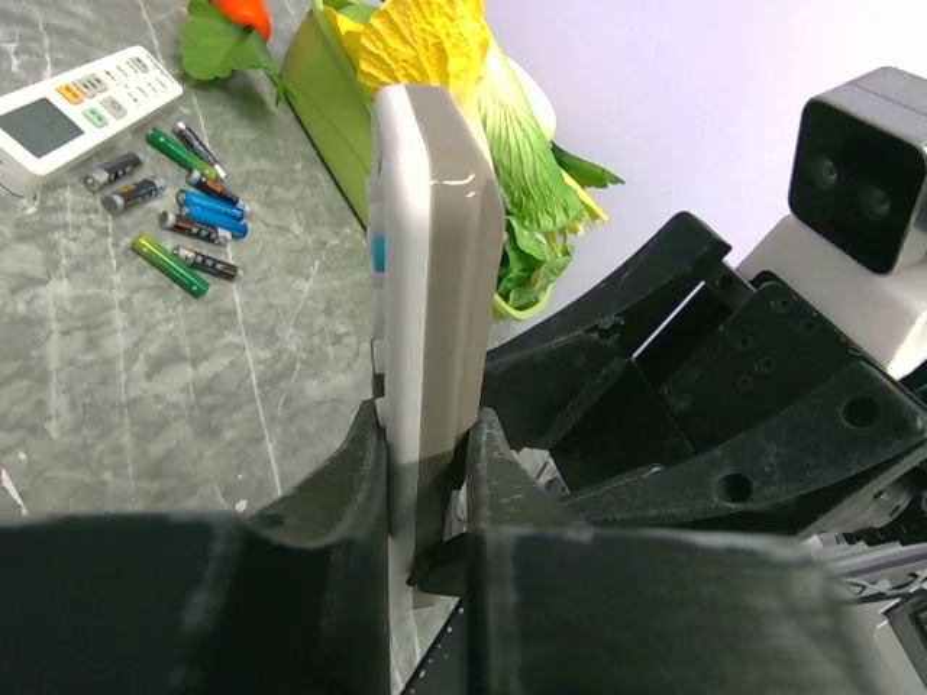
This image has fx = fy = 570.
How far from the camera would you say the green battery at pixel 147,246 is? 29.7 centimeters
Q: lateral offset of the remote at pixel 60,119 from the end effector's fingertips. left: 19.2 centimeters
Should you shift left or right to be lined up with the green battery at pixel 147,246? left
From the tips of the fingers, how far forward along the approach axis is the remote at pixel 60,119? 17.7 centimeters
